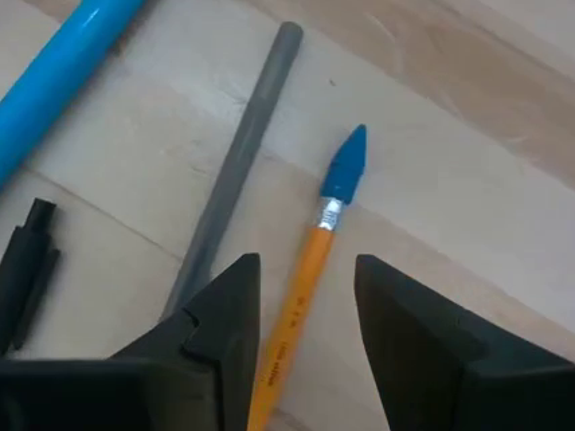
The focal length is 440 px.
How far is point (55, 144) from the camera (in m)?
0.134
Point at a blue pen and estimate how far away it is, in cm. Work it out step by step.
Position in the image: (39, 101)
Edges: (1, 101), (44, 134)
Apparent size = sqrt((44 - 1)^2 + (134 - 101)^2) = 54 px
Real size: about 1.5 cm
Depth = focal length * real size / apparent size = 440 * 1.5 / 54 = 12.2 cm
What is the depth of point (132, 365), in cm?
3.5
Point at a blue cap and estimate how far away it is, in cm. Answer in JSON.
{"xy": [345, 167], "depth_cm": 13.8}
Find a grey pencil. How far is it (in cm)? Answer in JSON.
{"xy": [237, 173], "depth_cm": 13.8}
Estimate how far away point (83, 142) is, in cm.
13.5
